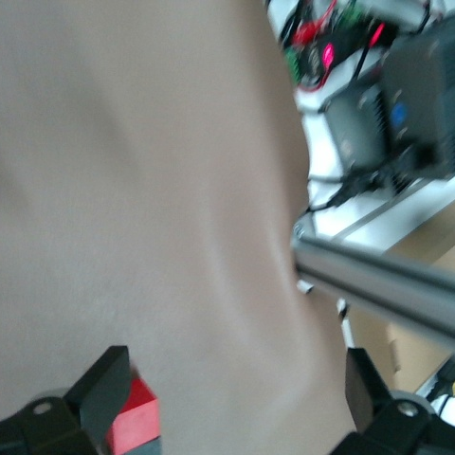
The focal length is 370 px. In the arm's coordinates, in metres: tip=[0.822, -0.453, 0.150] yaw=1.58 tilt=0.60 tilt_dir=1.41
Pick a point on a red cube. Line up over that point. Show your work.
Red cube: pixel (136, 426)
Where the gripper would land: (137, 279)
Gap right in the image ≈ -0.022 m
Gap up in the image ≈ -0.098 m
Image right, in the arm's axes = (cos(yaw), sin(yaw)) = (cos(1.58), sin(1.58)) = (-0.009, 1.000)
Image up, in the arm's axes = (-sin(yaw), cos(yaw)) = (-1.000, -0.009)
Move = gap right × image right + gap up × image up = -0.022 × (-0.009, 1.000) + (-0.098) × (-1.000, -0.009) = (0.098, -0.021) m
New position = tip + move = (0.822, -0.453) + (0.098, -0.021) = (0.920, -0.474) m
Distance to move = √(0.098² + (-0.021)²) = 0.100 m
Already lined up (within 0.02 m)? 0.100 ≥ 0.02, so no
